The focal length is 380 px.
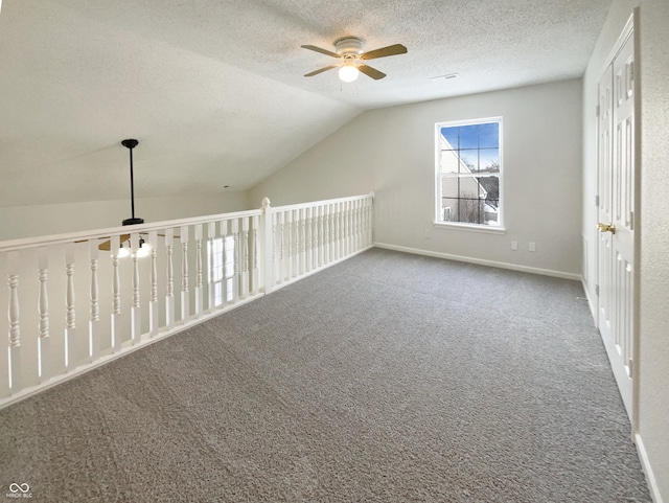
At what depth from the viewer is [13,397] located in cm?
219

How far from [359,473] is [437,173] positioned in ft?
16.0

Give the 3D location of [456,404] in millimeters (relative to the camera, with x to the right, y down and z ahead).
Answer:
(696, 873, 2164)

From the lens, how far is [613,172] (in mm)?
2590

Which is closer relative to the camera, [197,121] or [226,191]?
[197,121]

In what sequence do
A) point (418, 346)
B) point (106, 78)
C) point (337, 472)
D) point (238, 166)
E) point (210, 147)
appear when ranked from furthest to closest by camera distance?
point (238, 166)
point (210, 147)
point (106, 78)
point (418, 346)
point (337, 472)

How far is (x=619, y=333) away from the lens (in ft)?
7.69

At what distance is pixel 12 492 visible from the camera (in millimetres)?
1563

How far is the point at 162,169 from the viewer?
5.51 metres

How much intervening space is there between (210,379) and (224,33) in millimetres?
2751

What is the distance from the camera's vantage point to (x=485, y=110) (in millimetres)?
5207

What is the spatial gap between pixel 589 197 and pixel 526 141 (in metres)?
1.36

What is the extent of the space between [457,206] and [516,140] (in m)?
1.25

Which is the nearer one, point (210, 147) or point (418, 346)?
point (418, 346)

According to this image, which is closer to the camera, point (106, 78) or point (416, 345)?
point (416, 345)

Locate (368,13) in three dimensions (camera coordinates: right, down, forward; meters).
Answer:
(0.26, -1.79, 2.85)

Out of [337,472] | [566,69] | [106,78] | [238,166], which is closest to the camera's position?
[337,472]

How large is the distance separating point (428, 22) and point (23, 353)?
229 inches

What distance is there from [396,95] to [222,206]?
13.5 ft

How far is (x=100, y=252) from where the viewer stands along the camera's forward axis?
577 centimetres

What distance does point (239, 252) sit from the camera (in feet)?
13.8

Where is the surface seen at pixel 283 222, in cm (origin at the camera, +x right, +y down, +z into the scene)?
(-60, -34, 445)

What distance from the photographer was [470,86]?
487 centimetres
